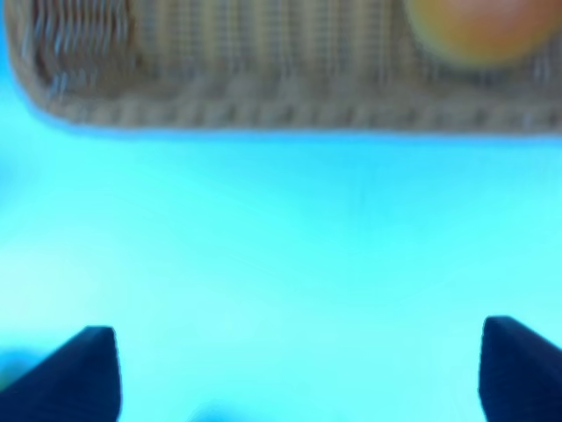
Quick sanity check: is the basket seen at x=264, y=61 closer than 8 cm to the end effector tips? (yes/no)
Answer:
No.
